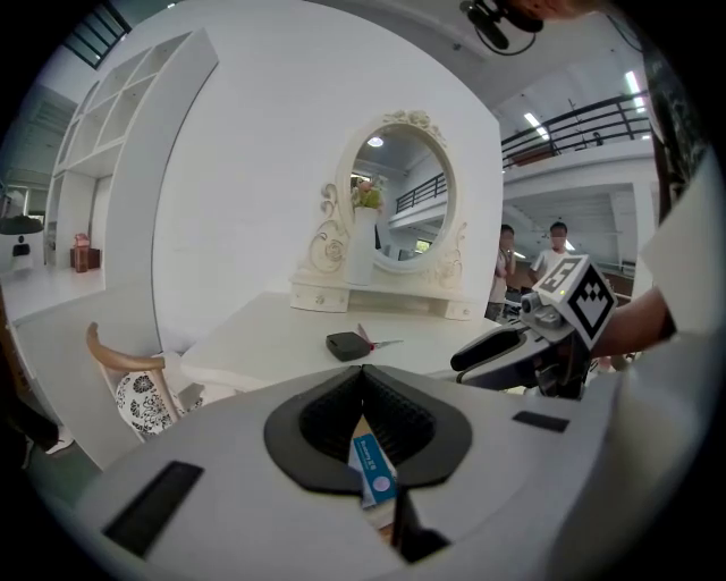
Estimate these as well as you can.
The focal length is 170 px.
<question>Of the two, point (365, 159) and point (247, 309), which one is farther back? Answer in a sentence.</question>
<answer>Of point (365, 159) and point (247, 309), the one with the larger depth is point (365, 159).</answer>
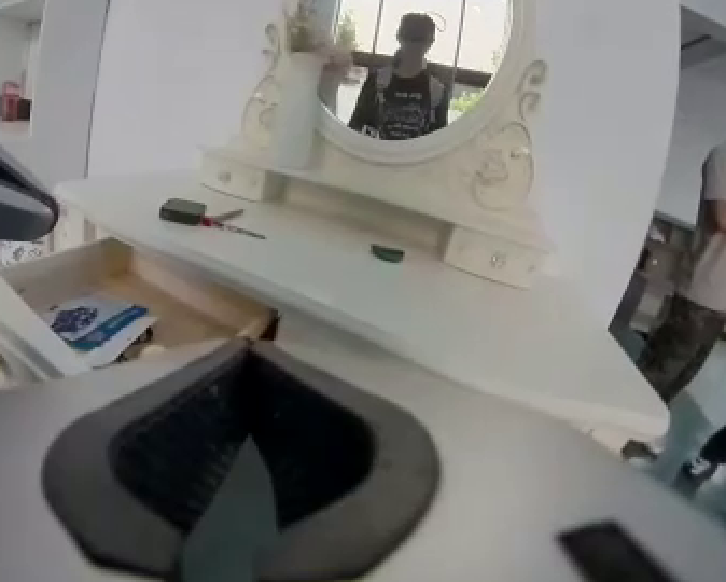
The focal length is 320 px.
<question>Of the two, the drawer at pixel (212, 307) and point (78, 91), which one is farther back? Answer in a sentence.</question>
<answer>Of the drawer at pixel (212, 307) and point (78, 91), the one with the larger depth is point (78, 91).</answer>
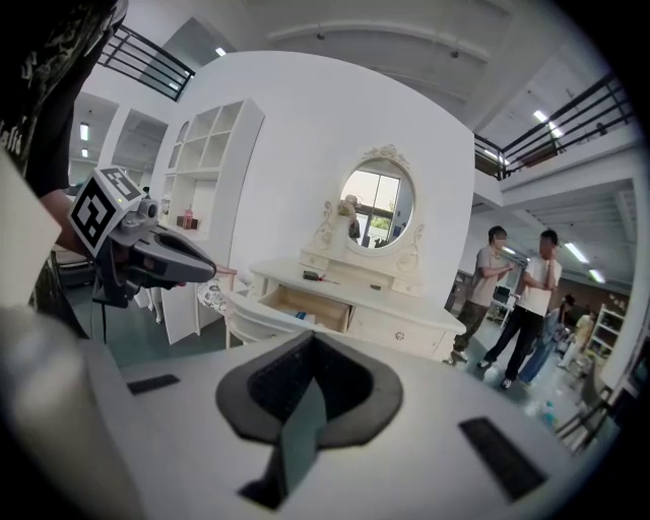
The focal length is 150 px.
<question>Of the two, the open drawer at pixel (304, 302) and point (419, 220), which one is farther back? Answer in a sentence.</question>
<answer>Of the open drawer at pixel (304, 302) and point (419, 220), the one with the larger depth is point (419, 220).</answer>
